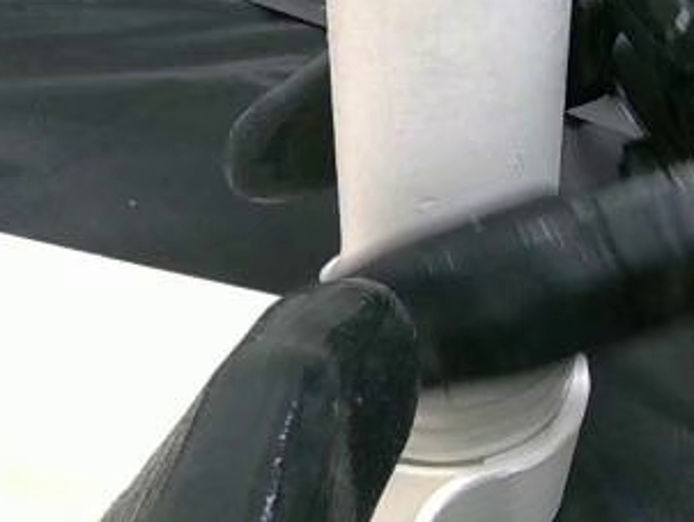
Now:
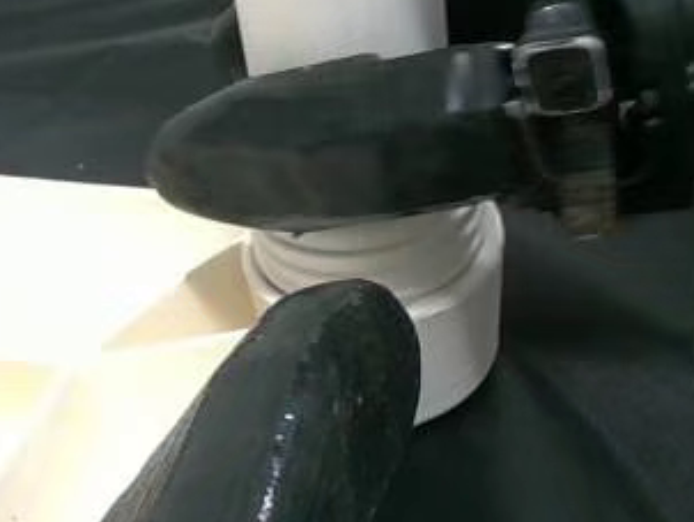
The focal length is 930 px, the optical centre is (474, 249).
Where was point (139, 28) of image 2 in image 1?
[194, 63]
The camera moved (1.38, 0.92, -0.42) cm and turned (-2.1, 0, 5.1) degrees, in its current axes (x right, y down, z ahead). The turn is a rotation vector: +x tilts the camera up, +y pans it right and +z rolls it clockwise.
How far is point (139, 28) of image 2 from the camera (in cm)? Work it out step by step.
Same point in image 1: (194, 63)
Lens distortion: small
Corrected for the turn = (194, 63) rotated by (2.1, 0, -5.1) degrees = (175, 53)
Disparity in x = 175 - 139 = 36 px
Pixels from centre = 175 - 474 = -299 px
Depth = (focal length × move right - pixels from centre × move ahead) / disparity = (930 × 1.38 - (-299) × (-0.42)) / 36 = (1283.4 - 125.58) / 36 = 1157.82 / 36 = 32.2 cm
